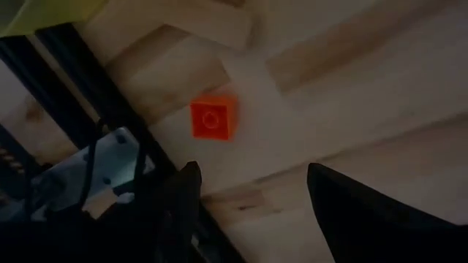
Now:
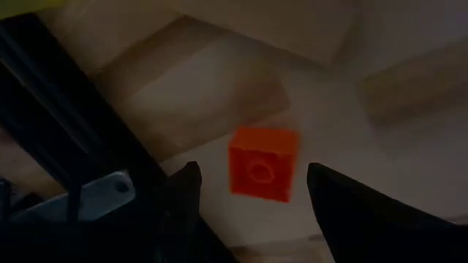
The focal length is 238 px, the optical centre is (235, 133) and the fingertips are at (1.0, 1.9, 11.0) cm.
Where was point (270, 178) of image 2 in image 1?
[217, 124]
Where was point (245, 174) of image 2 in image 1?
[201, 123]
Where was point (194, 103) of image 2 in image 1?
[170, 81]
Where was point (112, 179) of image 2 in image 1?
[116, 134]
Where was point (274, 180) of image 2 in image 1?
[219, 126]
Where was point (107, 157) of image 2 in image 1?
[113, 118]
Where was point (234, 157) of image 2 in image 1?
[194, 111]
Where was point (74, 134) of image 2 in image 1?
[92, 103]
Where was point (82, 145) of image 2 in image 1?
[96, 111]
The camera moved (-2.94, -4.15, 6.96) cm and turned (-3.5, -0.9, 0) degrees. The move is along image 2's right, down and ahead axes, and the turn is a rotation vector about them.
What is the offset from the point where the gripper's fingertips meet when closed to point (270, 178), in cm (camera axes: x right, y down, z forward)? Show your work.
In image 1: (217, 124)
Lens distortion: small
Without the rotation = (217, 124) rotated by (3.5, 0.9, 0) degrees = (221, 109)
Shift in y = 109 − 178 = -69 px
Pixels from centre = 109 − 133 = -24 px
Depth = (focal length × move down − pixels from centre × move ahead) / shift = (238 × (-4.15) − (-24) × 6.96) / (-69) = (-987.7 − (-167.04)) / (-69) = -820.66 / (-69) = 11.9 cm
Right of the camera = (x − centre x) × depth / focal length = (270 − 235) × 11.9 / 238 = 1.8 cm
Down from the camera = (y − centre y) × depth / focal length = (178 − 133) × 11.9 / 238 = 2.2 cm
From the fingertips = (right, down, depth) − fingertips = (1.8, 2.2, 11.9) − (1.0, 1.9, 11.0) = (0.8, 0.3, 0.9) cm
Between the fingers? maybe
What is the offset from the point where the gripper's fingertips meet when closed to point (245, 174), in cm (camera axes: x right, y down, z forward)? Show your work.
In image 1: (201, 123)
Lens distortion: small
Without the rotation = (201, 123) rotated by (3.5, 0.9, 0) degrees = (205, 108)
Shift in y = 108 − 174 = -66 px
Pixels from centre = 108 − 133 = -25 px
Depth = (focal length × move down − pixels from centre × move ahead) / shift = (238 × (-4.15) − (-25) × 6.96) / (-66) = (-987.7 − (-174)) / (-66) = -813.7 / (-66) = 12.3 cm
Right of the camera = (x − centre x) × depth / focal length = (245 − 235) × 12.3 / 238 = 0.5 cm
Down from the camera = (y − centre y) × depth / focal length = (174 − 133) × 12.3 / 238 = 2.1 cm
From the fingertips = (right, down, depth) − fingertips = (0.5, 2.1, 12.3) − (1.0, 1.9, 11.0) = (-0.5, 0.2, 1.3) cm
Between the fingers? maybe
